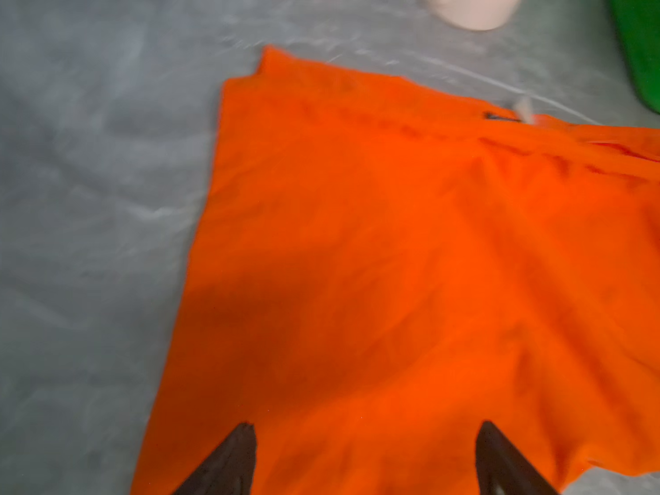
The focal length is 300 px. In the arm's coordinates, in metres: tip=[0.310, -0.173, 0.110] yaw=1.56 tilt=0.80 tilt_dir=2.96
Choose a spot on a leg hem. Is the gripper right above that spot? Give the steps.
Leg hem: pixel (208, 258)
Spot straight below the gripper: (338, 409)
Offset right in the image ≈ -0.086 m
Offset up in the image ≈ 0.087 m
Image right, in the arm's axes = (cos(yaw), sin(yaw)) = (cos(1.56), sin(1.56)) = (0.011, 1.000)
Image up, in the arm's axes = (-sin(yaw), cos(yaw)) = (-1.000, 0.011)
Move = offset right × image right + offset up × image up = -0.086 × (0.011, 1.000) + 0.087 × (-1.000, 0.011) = (-0.088, -0.085) m
Goal = tip + move = (0.310, -0.173) + (-0.088, -0.085) = (0.222, -0.258) m
Length of the move = √((-0.088)² + (-0.085)²) = 0.122 m
Lined up (within 0.02 m)? 0.122 ≥ 0.02, so no
